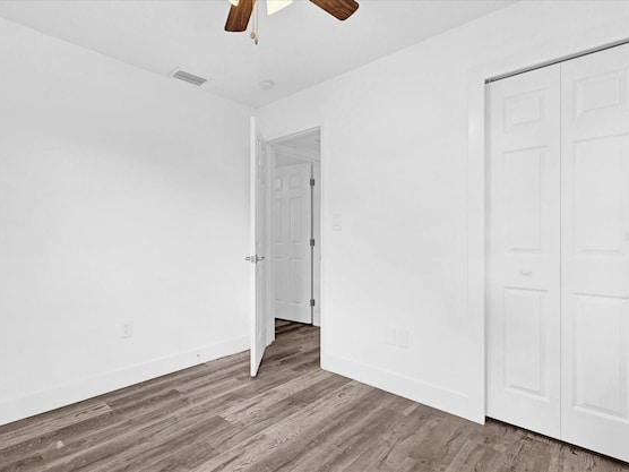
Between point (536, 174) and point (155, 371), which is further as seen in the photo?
point (155, 371)

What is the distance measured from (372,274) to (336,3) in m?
1.81

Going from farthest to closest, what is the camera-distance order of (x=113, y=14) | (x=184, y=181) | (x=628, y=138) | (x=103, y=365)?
(x=184, y=181)
(x=103, y=365)
(x=113, y=14)
(x=628, y=138)

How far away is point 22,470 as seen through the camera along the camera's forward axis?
1.73 m

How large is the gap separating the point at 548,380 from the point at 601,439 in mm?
331

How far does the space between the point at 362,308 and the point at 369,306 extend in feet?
0.23

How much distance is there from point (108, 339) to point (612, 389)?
3.20m

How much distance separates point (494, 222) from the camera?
2.22 metres

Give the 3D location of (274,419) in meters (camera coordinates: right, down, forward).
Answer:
(-0.26, 1.16, 2.22)

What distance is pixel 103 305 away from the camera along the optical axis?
261cm

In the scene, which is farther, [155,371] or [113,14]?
[155,371]

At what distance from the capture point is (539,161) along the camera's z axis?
2053mm

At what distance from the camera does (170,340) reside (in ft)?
9.85

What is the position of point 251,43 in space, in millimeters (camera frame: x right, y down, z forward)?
(-449, -1367, 2481)

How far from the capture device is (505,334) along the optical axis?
7.13 ft

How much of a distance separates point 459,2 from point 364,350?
7.98ft

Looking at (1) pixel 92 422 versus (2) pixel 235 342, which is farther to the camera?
(2) pixel 235 342

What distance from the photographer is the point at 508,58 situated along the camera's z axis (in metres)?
2.12

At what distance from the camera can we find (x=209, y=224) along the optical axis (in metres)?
3.33

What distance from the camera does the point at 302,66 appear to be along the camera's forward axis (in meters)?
2.81

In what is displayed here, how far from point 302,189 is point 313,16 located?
266 centimetres

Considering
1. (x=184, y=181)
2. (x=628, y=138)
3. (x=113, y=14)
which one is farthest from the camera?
(x=184, y=181)

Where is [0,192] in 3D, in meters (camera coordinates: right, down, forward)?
(-1.98, -0.27, 2.15)
